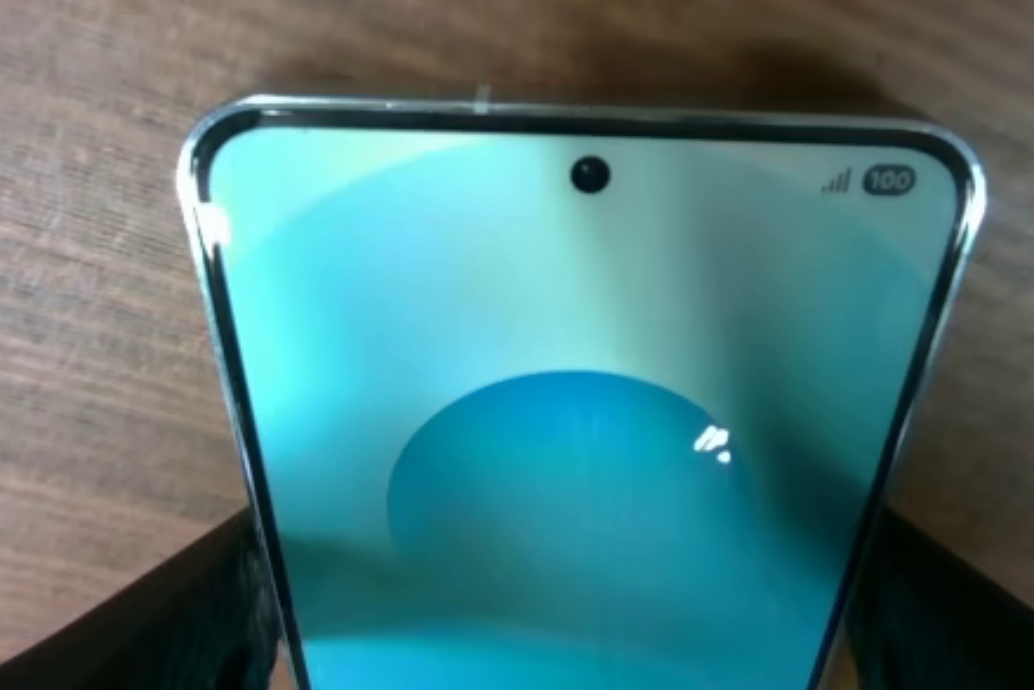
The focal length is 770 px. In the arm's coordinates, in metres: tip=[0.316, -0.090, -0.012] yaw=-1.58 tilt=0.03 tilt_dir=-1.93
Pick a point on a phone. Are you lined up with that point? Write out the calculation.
Phone: pixel (575, 439)
Spot straight below the gripper: (568, 545)
Offset right in the picture ≈ 0.001 m
Offset up in the picture ≈ 0.023 m
Picture right, in the arm's axes = (cos(yaw), sin(yaw)) = (cos(-1.58), sin(-1.58)) = (-0.009, -1.000)
Picture up, in the arm's axes = (-sin(yaw), cos(yaw)) = (1.000, -0.009)
Move = offset right × picture right + offset up × picture up = 0.001 × (-0.009, -1.000) + 0.023 × (1.000, -0.009) = (0.023, -0.001) m
New position = tip + move = (0.316, -0.090) + (0.023, -0.001) = (0.339, -0.091) m
Length of the move = √(0.023² + (-0.001)²) = 0.023 m
Lined up (within 0.02 m)? 0.023 ≥ 0.02, so no
